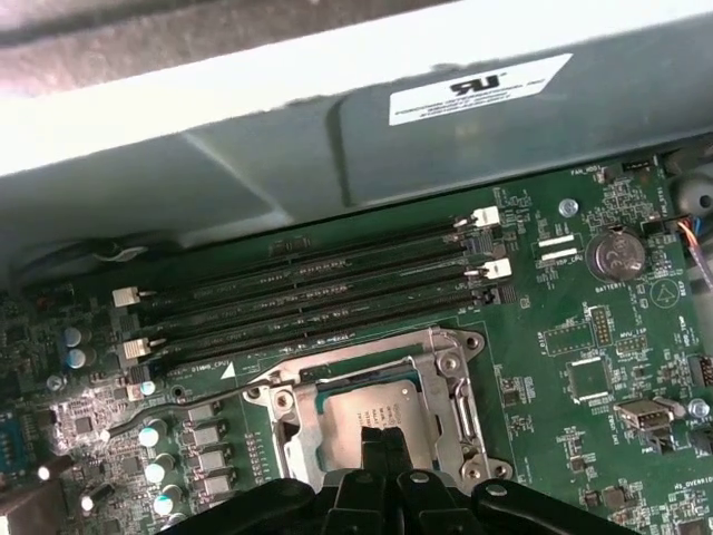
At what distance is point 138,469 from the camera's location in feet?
0.608

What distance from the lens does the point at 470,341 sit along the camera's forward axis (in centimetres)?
18.6

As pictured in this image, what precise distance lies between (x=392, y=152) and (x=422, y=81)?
0.039 meters

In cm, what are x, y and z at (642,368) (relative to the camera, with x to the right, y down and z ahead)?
(12.1, 4.1, 18.5)

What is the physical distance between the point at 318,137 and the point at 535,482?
0.174m

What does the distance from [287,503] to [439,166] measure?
0.103 m

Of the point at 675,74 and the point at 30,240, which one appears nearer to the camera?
the point at 675,74

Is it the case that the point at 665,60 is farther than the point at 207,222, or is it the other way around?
the point at 207,222

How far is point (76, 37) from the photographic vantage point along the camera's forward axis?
3.6 cm

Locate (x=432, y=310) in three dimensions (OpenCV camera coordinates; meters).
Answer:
(0.031, 0.015, 0.181)

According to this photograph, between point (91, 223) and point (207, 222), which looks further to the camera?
point (207, 222)

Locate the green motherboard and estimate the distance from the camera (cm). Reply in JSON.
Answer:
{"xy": [557, 369], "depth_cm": 18.5}

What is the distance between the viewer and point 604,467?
18.5 cm

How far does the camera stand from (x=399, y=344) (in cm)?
18.3

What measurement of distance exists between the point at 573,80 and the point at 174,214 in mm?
116

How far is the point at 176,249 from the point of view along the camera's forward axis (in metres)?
0.186

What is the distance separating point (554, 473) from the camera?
185mm

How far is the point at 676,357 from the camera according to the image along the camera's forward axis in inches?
7.29
